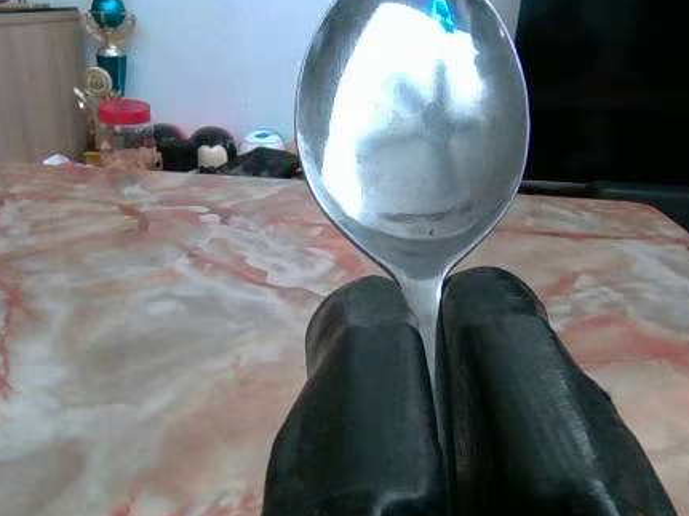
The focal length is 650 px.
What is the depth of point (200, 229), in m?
0.633
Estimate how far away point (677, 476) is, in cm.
32.7
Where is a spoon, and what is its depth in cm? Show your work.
Pixel: (411, 111)
Edges: (296, 109), (509, 204)
Size in pixels = √((509 - 296)² + (204 - 109)²) = 233 px
Physical size ≈ 4.0 cm
Distance = focal length · physical size / size in pixels = 650 · 4.0 / 233 = 11.2 cm
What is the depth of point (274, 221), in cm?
66.7
